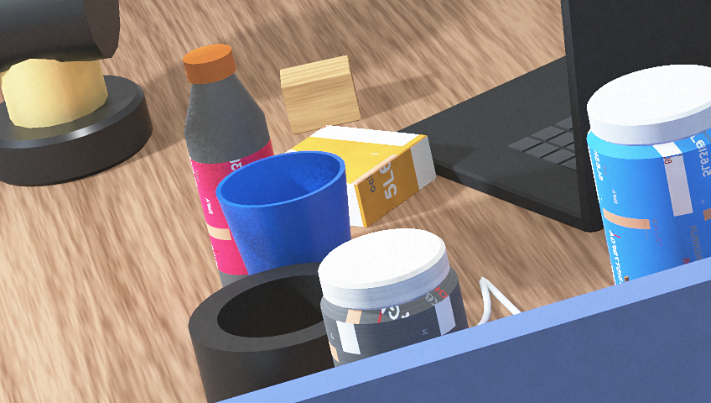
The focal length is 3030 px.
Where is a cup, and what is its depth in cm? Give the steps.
Location: (287, 208)
Edge pixels: (227, 221), (347, 198)
Size in pixels = √((347 − 227)² + (221 − 198)²) = 122 px
Physical size ≈ 7.1 cm
Distance = focal length × physical size ÷ size in pixels = 3030 × 7.1 ÷ 122 = 176.3 cm
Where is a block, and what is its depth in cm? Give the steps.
Location: (319, 94)
Edge pixels: (285, 102), (354, 87)
Size in pixels = √((354 − 285)² + (102 − 87)²) = 71 px
Physical size ≈ 4.8 cm
Distance = focal length × physical size ÷ size in pixels = 3030 × 4.8 ÷ 71 = 204.8 cm
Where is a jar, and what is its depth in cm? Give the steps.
Location: (388, 294)
Edge pixels: (321, 309), (454, 270)
Size in pixels = √((454 − 321)² + (309 − 270)²) = 139 px
Physical size ≈ 6.9 cm
Distance = focal length × physical size ÷ size in pixels = 3030 × 6.9 ÷ 139 = 150.4 cm
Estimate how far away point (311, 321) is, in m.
1.750
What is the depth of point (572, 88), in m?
1.774
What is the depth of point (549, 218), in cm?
185.8
